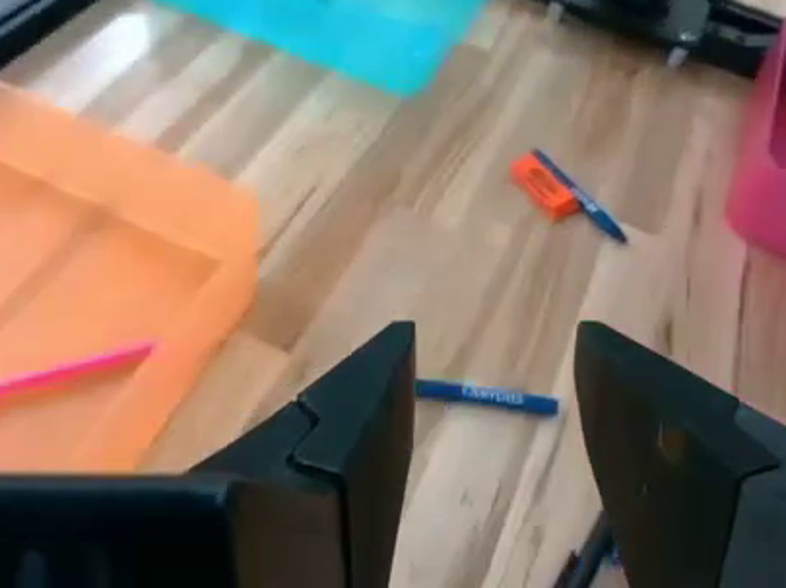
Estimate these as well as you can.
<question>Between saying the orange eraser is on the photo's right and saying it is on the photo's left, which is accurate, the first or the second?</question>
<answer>The first.</answer>
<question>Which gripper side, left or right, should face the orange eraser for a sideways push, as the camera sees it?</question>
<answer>Right.</answer>
